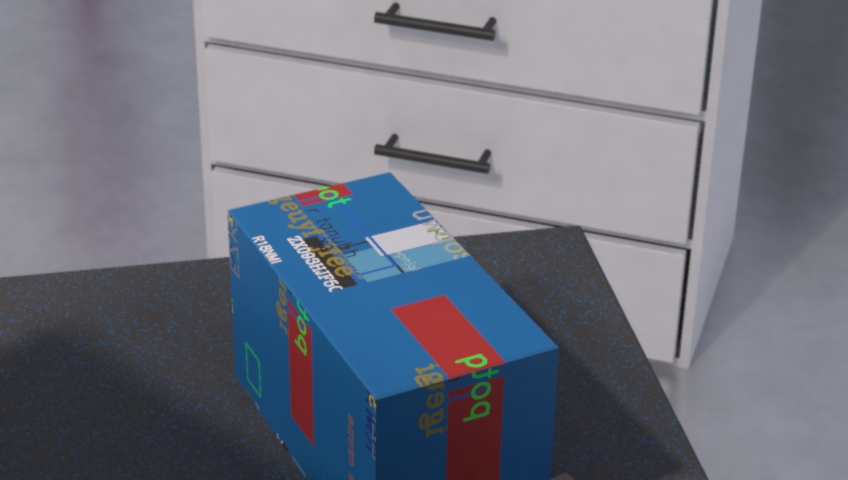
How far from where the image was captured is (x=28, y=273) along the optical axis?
200.2 cm

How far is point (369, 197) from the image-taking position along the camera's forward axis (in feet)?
2.269

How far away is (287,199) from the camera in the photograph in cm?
68.9

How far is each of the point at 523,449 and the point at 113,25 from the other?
6.540 ft

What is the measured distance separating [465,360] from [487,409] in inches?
0.78

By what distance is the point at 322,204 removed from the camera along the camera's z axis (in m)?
0.687

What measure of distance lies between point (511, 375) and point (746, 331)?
1.357m

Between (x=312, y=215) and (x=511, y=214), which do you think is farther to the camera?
(x=511, y=214)

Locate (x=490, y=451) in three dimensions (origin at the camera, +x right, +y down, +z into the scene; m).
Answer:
(0.022, 0.071, 0.621)

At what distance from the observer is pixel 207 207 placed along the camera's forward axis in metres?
1.957

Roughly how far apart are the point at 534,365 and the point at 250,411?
142 millimetres

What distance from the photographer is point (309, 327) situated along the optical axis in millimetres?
629

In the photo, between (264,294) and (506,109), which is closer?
(264,294)

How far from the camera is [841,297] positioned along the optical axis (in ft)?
6.517

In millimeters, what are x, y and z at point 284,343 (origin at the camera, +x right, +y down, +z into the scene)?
(-50, 37, 658)

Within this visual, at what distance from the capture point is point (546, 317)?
2.503 ft
